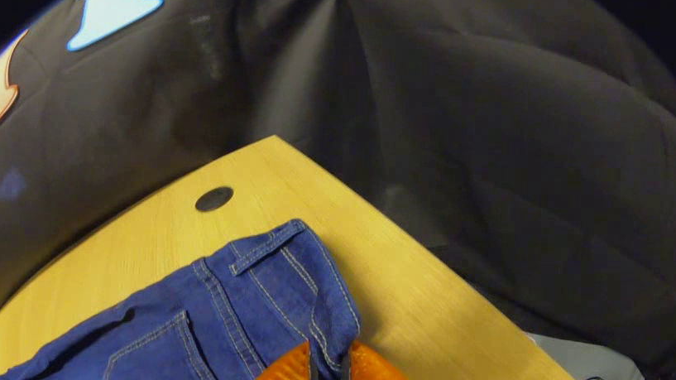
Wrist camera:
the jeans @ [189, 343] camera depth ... 0.146 m
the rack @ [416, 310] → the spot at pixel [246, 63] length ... not in view
